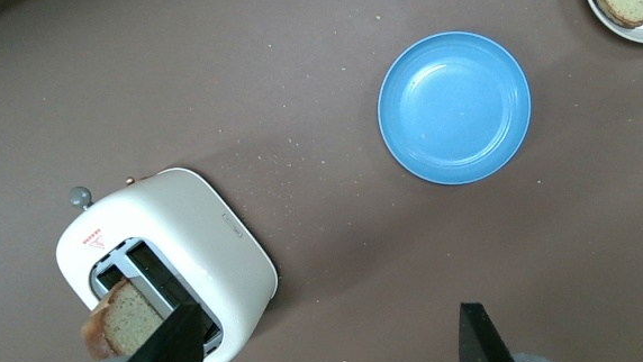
* **the toaster at pixel (165, 233) forward offset from the gripper tips along the approach axis (mm):** 283
* **the toaster at pixel (165, 233) lateral offset from jaws (mm):** 192 left
